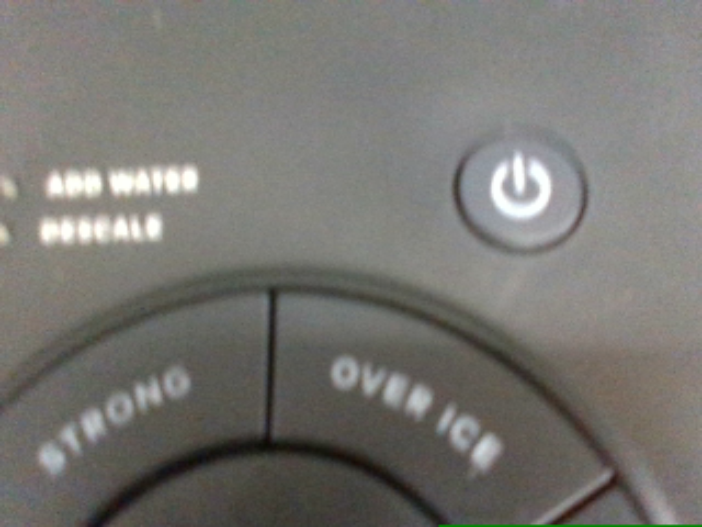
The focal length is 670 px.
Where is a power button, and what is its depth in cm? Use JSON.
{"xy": [521, 183], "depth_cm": 6.5}
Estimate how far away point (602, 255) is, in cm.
6.2
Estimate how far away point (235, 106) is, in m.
0.069
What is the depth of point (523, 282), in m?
0.062
